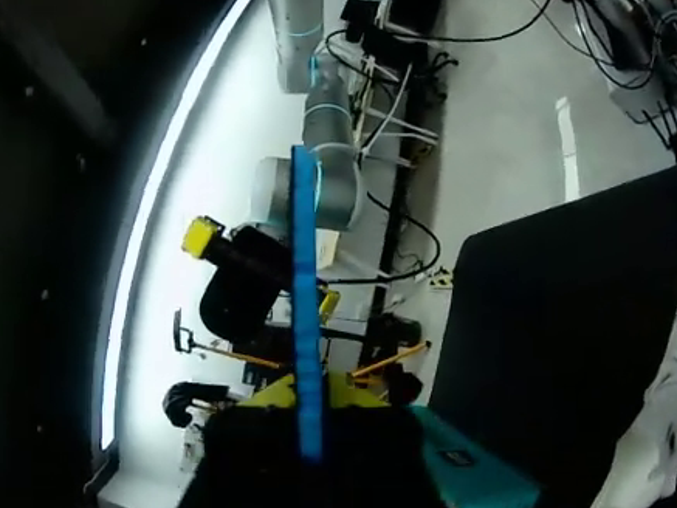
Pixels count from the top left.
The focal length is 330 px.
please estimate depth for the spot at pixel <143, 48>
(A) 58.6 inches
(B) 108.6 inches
B

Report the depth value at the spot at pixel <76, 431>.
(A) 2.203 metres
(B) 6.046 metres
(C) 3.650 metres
A

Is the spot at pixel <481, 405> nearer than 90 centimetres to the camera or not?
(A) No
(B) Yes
B

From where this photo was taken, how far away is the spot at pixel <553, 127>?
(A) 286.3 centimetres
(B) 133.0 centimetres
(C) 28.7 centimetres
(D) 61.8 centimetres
B

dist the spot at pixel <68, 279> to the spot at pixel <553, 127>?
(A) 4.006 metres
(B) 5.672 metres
A

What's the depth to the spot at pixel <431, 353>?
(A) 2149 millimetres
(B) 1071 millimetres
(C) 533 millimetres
A

